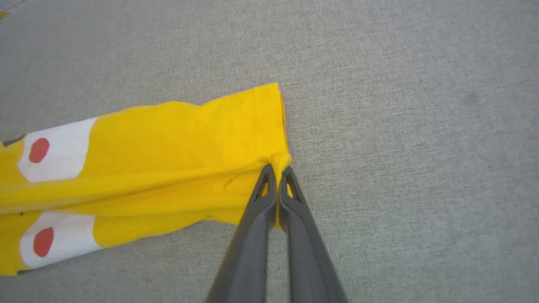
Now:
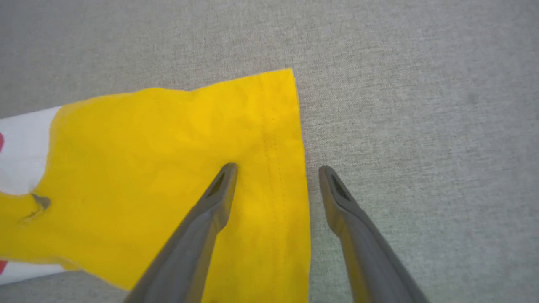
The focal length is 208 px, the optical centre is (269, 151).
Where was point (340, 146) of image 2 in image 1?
[317, 144]
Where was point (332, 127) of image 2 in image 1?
[310, 129]
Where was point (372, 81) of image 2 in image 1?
[342, 93]
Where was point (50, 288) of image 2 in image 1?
[84, 267]
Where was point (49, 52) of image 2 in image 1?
[79, 74]
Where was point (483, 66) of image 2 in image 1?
[432, 77]
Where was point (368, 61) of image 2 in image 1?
[339, 77]
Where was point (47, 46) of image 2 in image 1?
[76, 69]
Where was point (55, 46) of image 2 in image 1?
[84, 69]
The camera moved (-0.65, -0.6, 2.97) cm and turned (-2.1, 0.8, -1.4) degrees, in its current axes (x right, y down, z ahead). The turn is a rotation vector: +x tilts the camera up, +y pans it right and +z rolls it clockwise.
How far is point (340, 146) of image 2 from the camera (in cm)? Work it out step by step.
Same point in image 1: (317, 144)
Lens distortion: small
With the camera's turn undone = (317, 144) rotated by (2.1, -0.8, 1.4) degrees = (314, 138)
Disparity in x = 314 − 340 = -26 px
Pixels from centre = 314 − 269 = 45 px
Depth = (focal length × move right − pixels from centre × move ahead) ÷ disparity = (208 × (-0.65) − 45 × 2.97) ÷ (-26) = (-135.2 − 133.65) ÷ (-26) = -268.85 ÷ (-26) = 10.3 cm
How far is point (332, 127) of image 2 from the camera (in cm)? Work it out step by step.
Same point in image 1: (310, 129)
Lens distortion: small
With the camera's turn undone = (310, 129) rotated by (2.1, -0.8, 1.4) degrees = (308, 122)
Disparity in x = 308 − 332 = -24 px
Pixels from centre = 308 − 269 = 39 px
Depth = (focal length × move right − pixels from centre × move ahead) ÷ disparity = (208 × (-0.65) − 39 × 2.97) ÷ (-24) = (-135.2 − 115.83) ÷ (-24) = -251.03 ÷ (-24) = 10.5 cm
